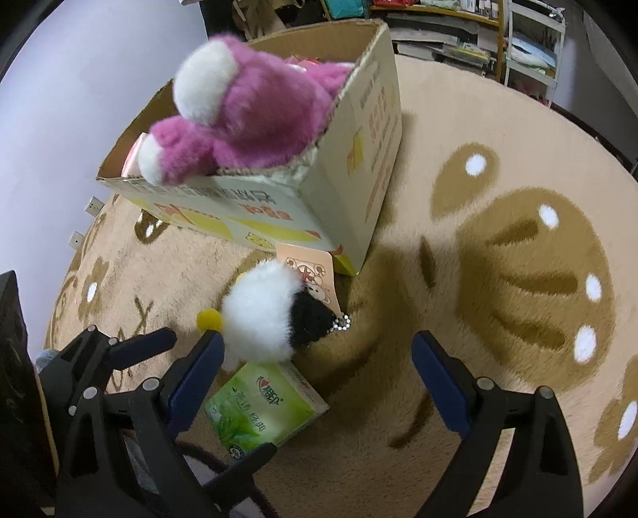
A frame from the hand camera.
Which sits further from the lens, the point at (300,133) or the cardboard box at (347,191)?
The cardboard box at (347,191), I'd say.
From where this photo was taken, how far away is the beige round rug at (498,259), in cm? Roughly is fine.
13 cm.
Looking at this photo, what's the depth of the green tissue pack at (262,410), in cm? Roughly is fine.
Close to 12 cm.
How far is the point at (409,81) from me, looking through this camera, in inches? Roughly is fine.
About 9 in.
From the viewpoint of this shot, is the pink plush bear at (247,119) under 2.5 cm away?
nope
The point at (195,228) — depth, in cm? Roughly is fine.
I'd say 21 cm.
